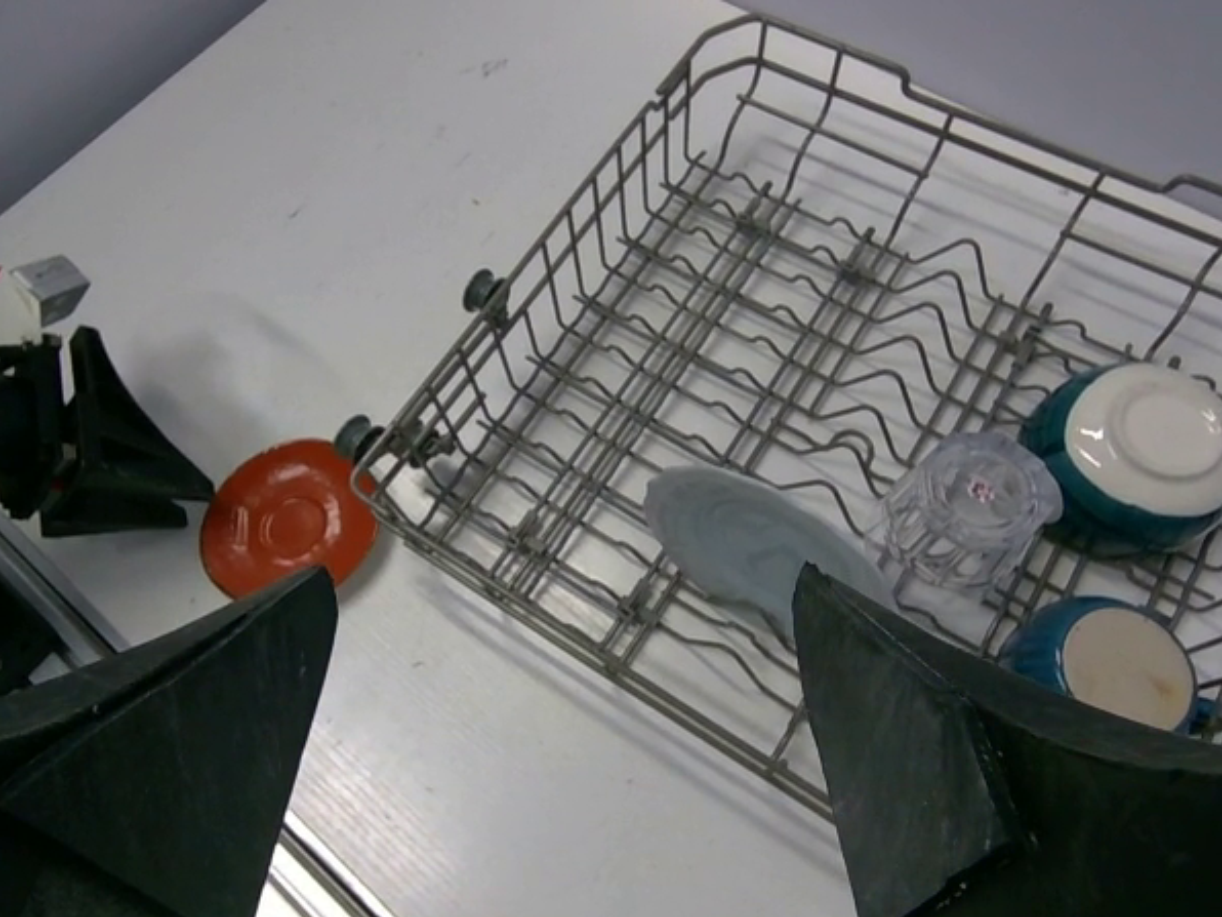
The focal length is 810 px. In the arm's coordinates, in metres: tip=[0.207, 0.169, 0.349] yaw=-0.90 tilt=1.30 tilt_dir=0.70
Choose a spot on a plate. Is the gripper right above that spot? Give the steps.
Plate: at (739, 538)
Spot straight below the gripper: (645, 764)
Error right in the image ~ 0.055 m
Error up in the image ~ 0.101 m
Image right, in the arm's axes = (cos(yaw), sin(yaw)) = (cos(-0.90), sin(-0.90)) = (0.622, -0.783)
Image up, in the arm's axes = (-sin(yaw), cos(yaw)) = (0.783, 0.622)
Move = error right * image right + error up * image up = 0.055 * (0.622, -0.783) + 0.101 * (0.783, 0.622) = (0.113, 0.020) m
Goal = tip + move = (0.207, 0.169) + (0.113, 0.020) = (0.320, 0.189) m
Length of the move = sqrt(0.113**2 + 0.020**2) = 0.115 m
Lined up (within 0.02 m)? 0.115 >= 0.02, so no
